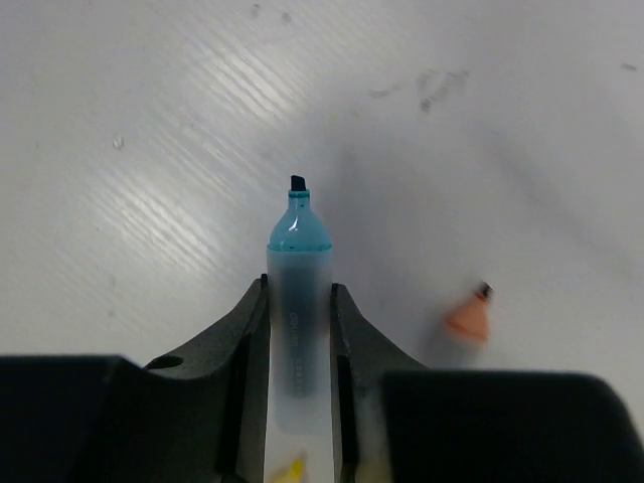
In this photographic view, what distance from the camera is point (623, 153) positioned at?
18.1 centimetres

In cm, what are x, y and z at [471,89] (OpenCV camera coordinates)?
(6.6, -6.8, 17.0)

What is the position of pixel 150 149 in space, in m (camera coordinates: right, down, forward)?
(-0.074, -0.041, 0.170)

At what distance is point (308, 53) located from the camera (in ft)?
0.536

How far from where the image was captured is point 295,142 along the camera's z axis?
0.172 m

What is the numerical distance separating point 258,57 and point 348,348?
130 millimetres

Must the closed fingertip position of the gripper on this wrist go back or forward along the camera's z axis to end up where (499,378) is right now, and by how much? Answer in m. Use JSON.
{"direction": "back", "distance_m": 0.115}

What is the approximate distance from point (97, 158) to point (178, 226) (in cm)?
4.5

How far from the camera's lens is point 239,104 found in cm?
16.7

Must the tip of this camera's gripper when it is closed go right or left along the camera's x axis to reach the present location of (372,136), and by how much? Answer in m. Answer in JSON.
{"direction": "right", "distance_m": 0.029}

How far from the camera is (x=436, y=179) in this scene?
0.180 m

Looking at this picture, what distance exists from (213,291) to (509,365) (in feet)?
0.521

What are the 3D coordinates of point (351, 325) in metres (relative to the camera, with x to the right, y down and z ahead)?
(0.008, 0.021, 0.101)

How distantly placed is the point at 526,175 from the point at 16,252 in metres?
0.238

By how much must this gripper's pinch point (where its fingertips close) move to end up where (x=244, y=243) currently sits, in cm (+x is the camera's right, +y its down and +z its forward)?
(-3.0, -1.8, 3.4)

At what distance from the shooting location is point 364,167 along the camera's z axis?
177mm

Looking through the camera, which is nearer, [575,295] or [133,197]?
[133,197]

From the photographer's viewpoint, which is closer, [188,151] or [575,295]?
[188,151]

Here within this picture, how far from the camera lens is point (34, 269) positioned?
18.1 centimetres

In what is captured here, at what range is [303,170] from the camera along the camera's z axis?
17.6 cm

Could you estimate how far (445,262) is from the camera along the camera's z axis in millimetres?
191

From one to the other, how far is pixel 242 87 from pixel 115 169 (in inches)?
2.61

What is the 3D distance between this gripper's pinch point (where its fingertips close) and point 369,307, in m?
0.056

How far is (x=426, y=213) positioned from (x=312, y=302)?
8.8cm

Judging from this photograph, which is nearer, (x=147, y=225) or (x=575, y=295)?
(x=147, y=225)
